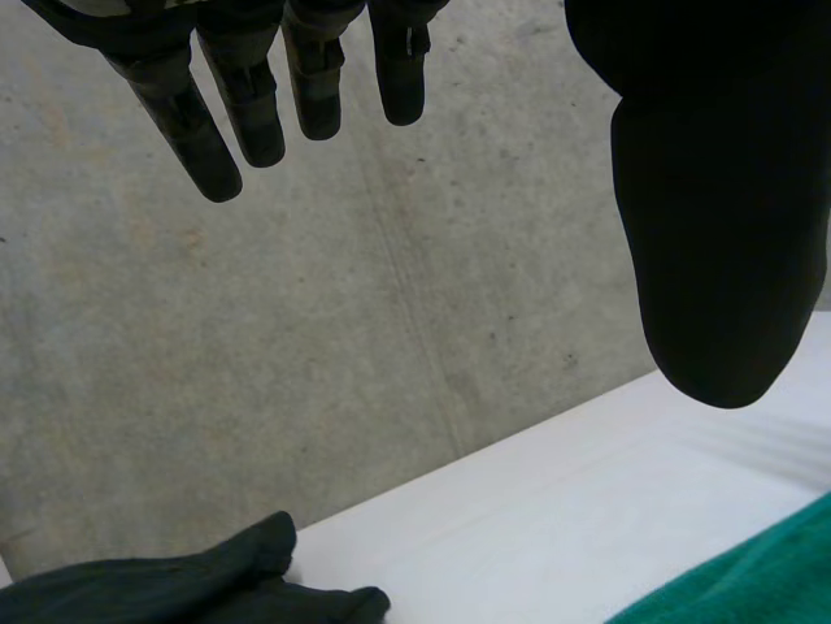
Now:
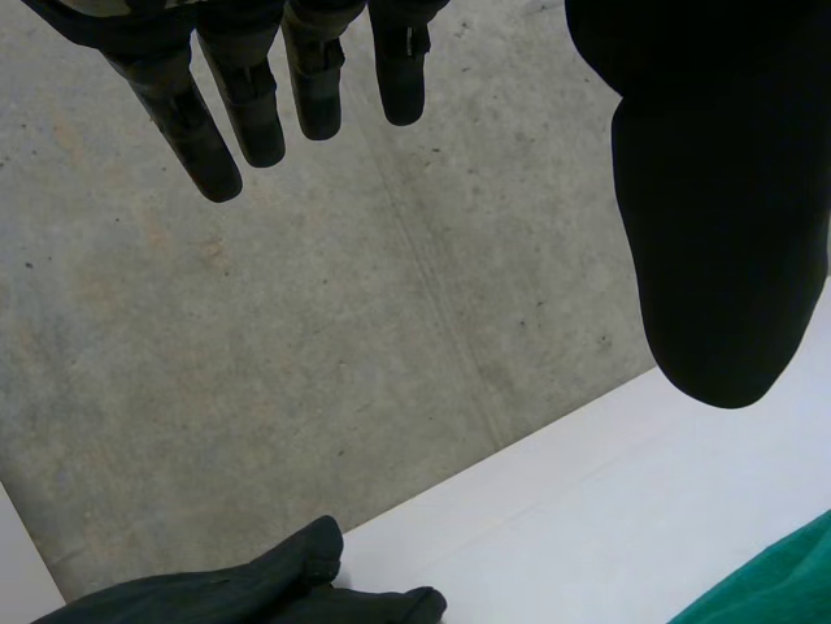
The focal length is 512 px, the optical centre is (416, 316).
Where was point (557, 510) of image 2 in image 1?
[508, 520]
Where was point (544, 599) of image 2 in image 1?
[485, 606]
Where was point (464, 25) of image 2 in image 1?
[459, 40]
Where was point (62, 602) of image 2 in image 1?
[9, 580]
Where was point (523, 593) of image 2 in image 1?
[466, 599]
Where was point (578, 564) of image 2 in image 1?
[521, 574]
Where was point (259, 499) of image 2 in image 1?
[218, 490]
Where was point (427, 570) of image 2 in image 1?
[376, 569]
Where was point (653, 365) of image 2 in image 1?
[616, 386]
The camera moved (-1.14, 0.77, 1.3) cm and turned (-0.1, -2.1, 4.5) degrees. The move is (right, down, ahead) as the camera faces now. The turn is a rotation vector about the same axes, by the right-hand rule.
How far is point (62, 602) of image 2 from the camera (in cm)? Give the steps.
Match in image 1: (9, 580)
Lens distortion: small
With the camera's turn undone = (9, 580) rotated by (0.1, 2.1, -4.5) degrees = (60, 601)
Parallax in x = 60 - 62 = -2 px, too small to triangulate
Estimated depth ~ 58.8 cm
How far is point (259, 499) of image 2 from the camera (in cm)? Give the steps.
Match in image 1: (218, 490)
Lens distortion: small
With the camera's turn undone = (218, 490) rotated by (0.1, 2.1, -4.5) degrees = (253, 501)
Parallax in x = 253 - 259 = -6 px, too small to triangulate
Estimated depth ~ 65.5 cm
